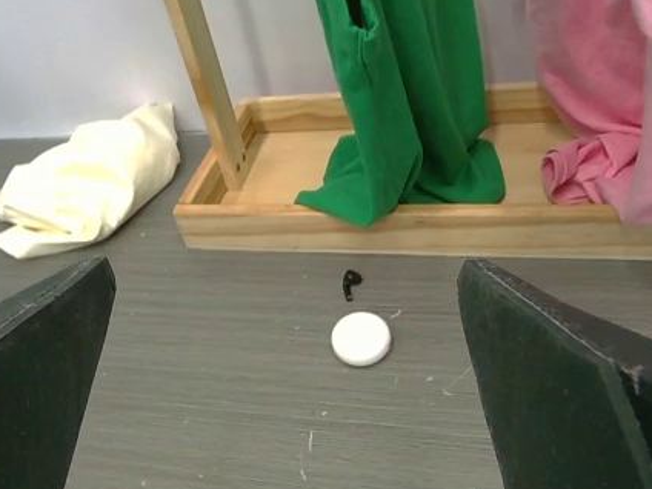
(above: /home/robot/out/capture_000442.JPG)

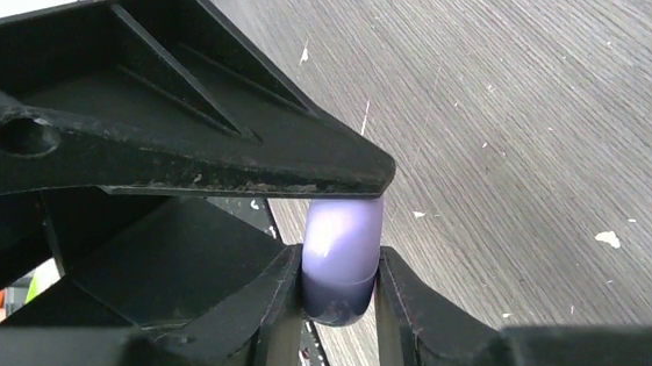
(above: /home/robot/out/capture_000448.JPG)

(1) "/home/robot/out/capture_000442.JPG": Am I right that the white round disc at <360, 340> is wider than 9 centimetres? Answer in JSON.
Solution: {"result": false}
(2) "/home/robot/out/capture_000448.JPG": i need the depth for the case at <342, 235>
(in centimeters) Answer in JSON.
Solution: {"result_cm": 11.3}
